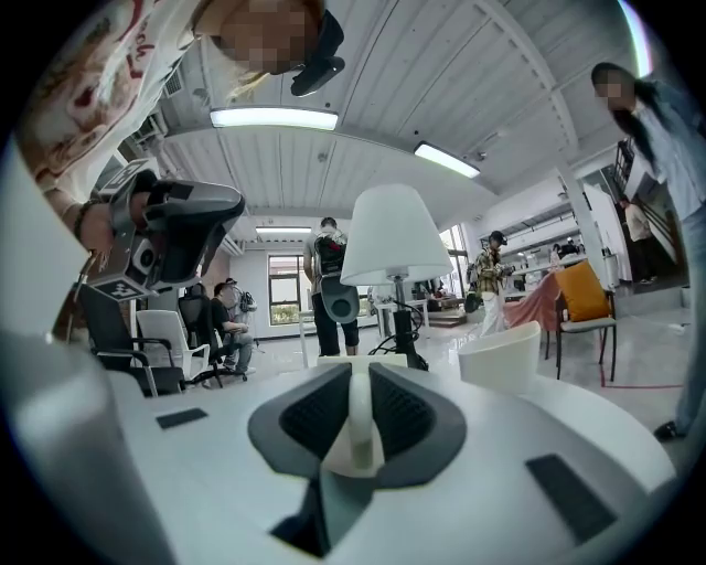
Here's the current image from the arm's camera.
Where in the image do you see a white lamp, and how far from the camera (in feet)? (393, 237), 0.8 feet
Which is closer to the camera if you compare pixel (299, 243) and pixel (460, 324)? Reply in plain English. Closer: pixel (460, 324)
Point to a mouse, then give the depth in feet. I can't spot any mouse.
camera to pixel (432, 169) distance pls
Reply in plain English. I'd estimate 7.9 feet.
